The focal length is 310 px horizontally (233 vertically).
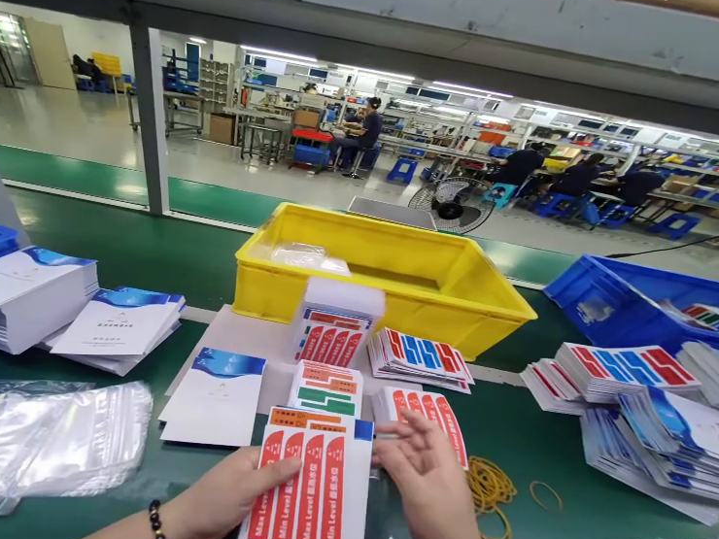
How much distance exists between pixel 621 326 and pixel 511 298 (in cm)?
38.8

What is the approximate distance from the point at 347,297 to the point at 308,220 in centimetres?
37.8

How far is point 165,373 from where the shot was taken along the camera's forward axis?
15.21 inches

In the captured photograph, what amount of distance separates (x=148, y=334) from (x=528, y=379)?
2.061 feet

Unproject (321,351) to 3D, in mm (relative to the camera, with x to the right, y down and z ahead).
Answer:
(-59, 162, 451)

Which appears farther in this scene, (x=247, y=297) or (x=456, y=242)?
(x=456, y=242)

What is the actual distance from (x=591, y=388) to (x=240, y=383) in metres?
0.523

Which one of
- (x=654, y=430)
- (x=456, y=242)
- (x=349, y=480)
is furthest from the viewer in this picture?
(x=456, y=242)

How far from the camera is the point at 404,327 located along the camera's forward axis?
0.551 meters

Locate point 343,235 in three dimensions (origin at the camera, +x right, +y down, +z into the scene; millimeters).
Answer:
(-48, -111, 779)

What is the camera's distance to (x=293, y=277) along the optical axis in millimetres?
469

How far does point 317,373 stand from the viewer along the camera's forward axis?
0.400 metres

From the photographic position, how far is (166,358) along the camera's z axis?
1.378 feet

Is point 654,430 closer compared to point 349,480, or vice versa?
point 349,480

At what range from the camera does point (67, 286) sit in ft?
1.062

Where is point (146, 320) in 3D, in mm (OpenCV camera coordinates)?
(-284, 90, 361)

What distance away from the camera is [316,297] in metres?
0.428

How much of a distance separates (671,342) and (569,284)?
0.942 feet

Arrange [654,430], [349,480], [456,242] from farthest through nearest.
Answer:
[456,242], [654,430], [349,480]

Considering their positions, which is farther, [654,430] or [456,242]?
[456,242]

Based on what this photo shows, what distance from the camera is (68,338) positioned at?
0.995 feet

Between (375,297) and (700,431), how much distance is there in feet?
1.499

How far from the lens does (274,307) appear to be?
1.693ft
